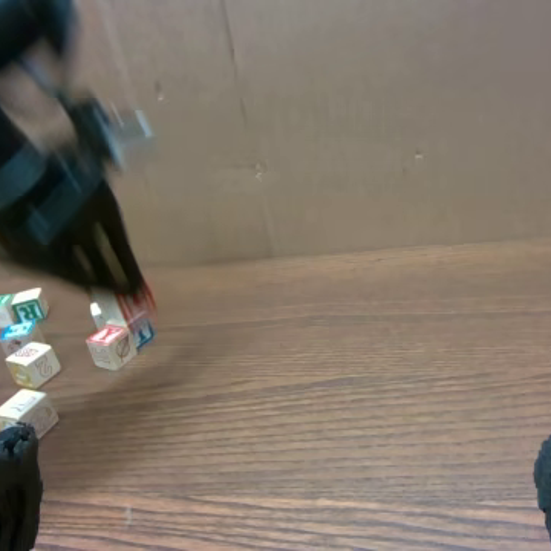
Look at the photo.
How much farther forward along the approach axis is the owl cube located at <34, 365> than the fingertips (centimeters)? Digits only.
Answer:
30.6
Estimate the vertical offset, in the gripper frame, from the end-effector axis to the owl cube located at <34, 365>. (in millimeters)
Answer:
195 down
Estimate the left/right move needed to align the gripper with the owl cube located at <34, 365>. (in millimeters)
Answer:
248 to the left
